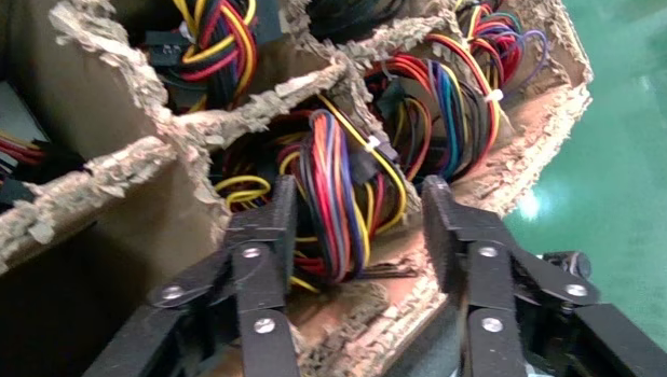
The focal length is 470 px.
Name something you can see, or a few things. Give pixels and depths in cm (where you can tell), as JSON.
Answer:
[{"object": "white tie", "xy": [373, 145]}, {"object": "power supply", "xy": [342, 191], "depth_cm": 18.4}]

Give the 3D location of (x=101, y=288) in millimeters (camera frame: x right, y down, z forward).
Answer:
(-151, 65, 304)

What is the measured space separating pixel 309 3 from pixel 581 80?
0.220m

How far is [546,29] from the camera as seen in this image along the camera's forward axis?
329 millimetres

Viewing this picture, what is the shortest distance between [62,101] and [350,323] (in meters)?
0.148

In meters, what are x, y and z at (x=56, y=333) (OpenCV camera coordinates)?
(-0.191, 0.100, 0.322)

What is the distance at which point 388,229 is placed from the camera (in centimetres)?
22.3

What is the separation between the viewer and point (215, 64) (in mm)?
168

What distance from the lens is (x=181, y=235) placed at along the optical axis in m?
0.178

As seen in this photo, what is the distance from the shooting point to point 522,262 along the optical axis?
11.2 centimetres

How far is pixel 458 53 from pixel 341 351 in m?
0.181

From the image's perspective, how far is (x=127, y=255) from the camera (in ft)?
0.767

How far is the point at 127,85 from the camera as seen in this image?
151mm

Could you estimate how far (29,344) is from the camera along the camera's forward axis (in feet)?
1.027

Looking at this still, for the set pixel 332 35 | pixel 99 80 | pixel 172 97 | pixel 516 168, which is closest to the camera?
pixel 99 80

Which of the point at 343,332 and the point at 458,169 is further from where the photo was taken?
the point at 458,169

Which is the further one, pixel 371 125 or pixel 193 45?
pixel 371 125

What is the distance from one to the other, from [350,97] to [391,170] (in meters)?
0.039
